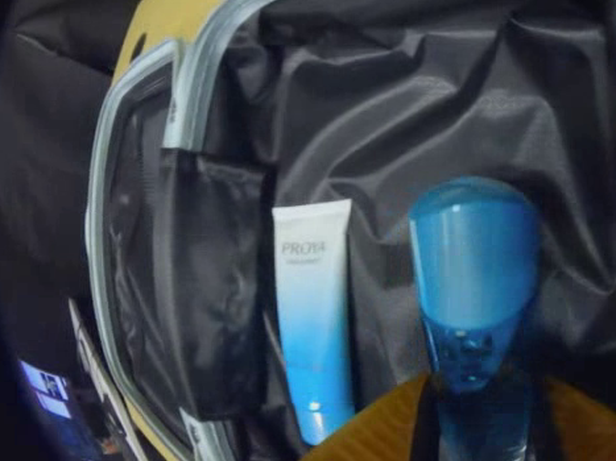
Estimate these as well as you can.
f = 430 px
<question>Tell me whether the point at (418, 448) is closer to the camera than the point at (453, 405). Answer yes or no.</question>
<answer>yes</answer>
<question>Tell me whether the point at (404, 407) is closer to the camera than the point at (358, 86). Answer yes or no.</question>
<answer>yes</answer>
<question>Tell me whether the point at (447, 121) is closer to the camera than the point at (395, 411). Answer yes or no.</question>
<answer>no</answer>
